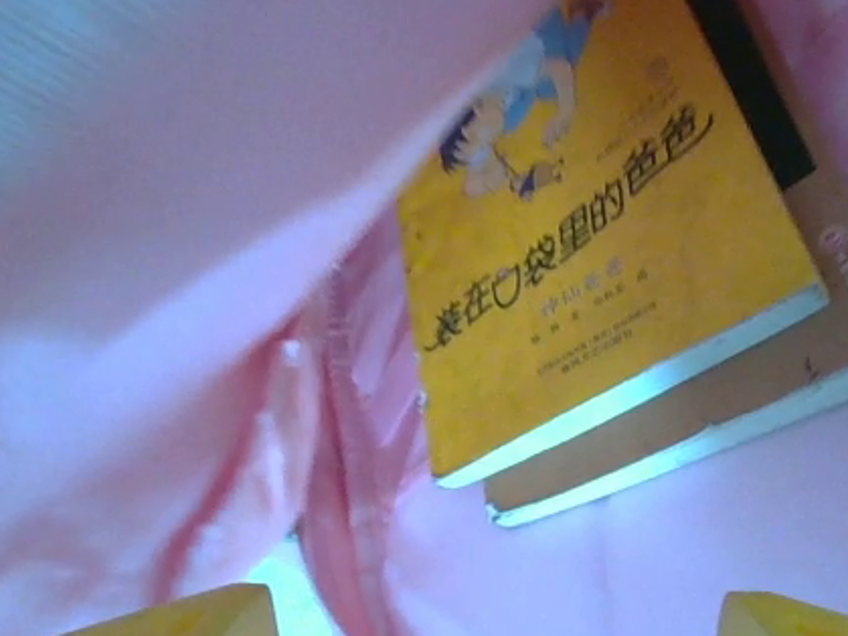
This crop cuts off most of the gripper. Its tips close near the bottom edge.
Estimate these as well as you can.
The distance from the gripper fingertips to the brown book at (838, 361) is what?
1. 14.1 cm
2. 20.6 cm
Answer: 1
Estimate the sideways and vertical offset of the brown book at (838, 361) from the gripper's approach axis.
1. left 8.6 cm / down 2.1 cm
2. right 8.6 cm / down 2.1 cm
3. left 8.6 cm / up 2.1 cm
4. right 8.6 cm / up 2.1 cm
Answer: 2
